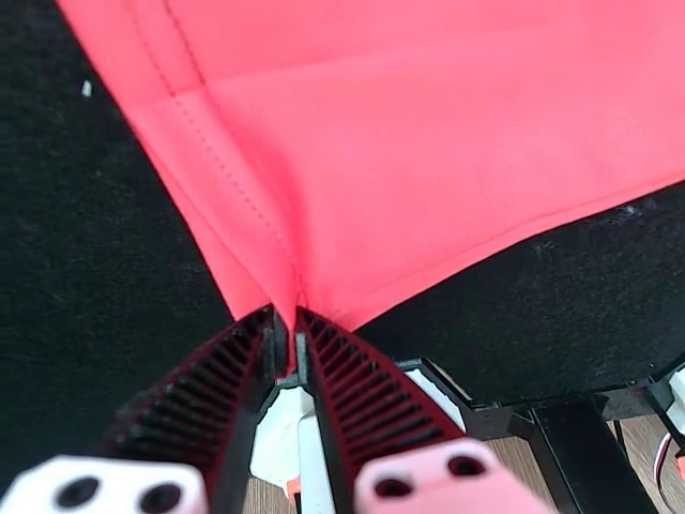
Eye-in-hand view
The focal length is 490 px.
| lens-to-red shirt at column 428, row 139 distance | 14.2cm. |
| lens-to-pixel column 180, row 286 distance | 18.0cm. |
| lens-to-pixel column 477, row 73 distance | 13.3cm. |
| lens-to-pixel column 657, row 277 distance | 19.7cm. |
